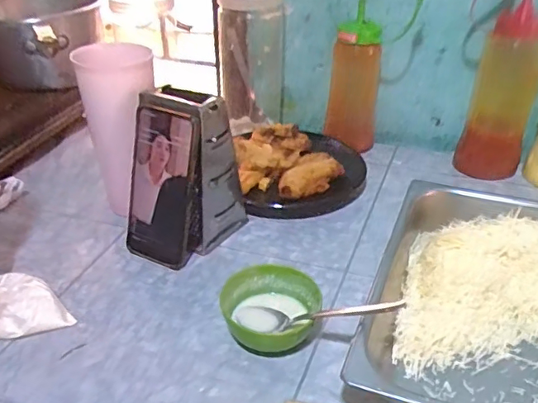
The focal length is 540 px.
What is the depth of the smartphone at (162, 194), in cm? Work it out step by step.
Opposite edges: (173, 112), (160, 264)
Real size parallel to the image plane ~ 16.6 cm
Size in the image = sqrt((173 - 160)**2 + (264 - 112)**2) = 153 px
Distance from the camera = focal length * real size / size in the image = 540 * 16.6 / 153 = 58.6 cm
